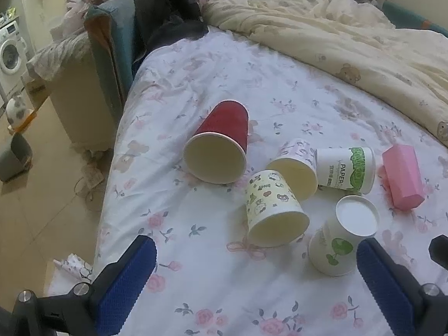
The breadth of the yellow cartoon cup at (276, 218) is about 2.3 inches.
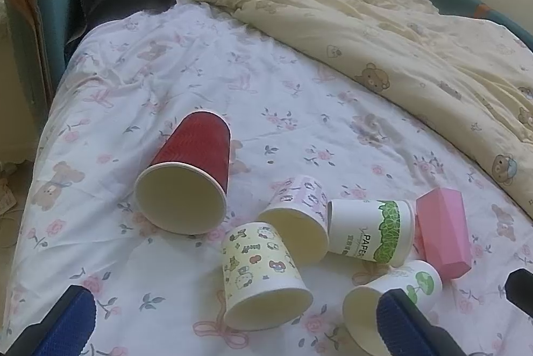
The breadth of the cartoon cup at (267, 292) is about 2.3 inches.
